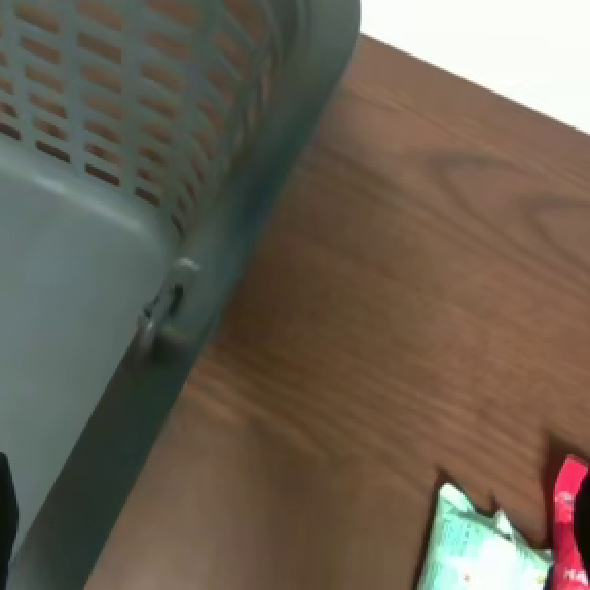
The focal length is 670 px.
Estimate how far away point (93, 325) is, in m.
0.417
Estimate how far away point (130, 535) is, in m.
0.403
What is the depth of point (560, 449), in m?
0.475
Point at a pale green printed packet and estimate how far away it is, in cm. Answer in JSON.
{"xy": [484, 570], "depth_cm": 40.7}
